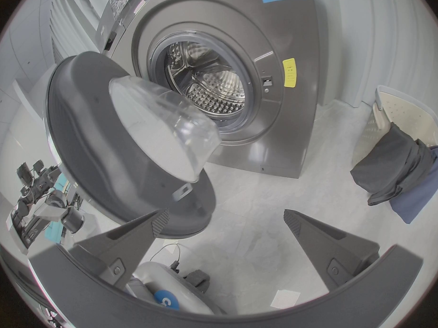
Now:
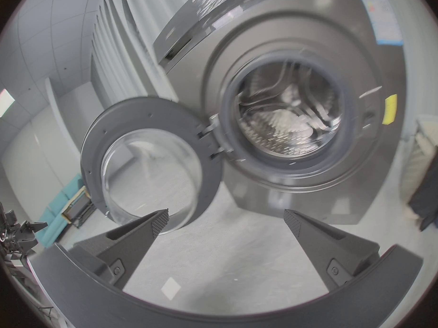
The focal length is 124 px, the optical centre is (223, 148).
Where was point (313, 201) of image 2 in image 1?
[245, 154]
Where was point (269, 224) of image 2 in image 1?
[222, 173]
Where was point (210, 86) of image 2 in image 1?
[141, 67]
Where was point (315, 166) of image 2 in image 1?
[232, 125]
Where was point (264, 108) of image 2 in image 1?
[209, 69]
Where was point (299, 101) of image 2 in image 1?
hidden
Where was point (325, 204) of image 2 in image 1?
[256, 157]
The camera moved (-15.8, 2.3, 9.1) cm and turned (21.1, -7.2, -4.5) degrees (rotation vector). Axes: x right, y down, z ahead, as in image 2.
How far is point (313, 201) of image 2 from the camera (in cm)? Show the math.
Same point in image 1: (245, 154)
Lens distortion: too large to triangulate
Depth by eye ≈ 33.3 cm
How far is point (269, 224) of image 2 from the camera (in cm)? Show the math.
Same point in image 1: (222, 173)
Lens distortion: too large to triangulate
Depth by eye ≈ 50.2 cm
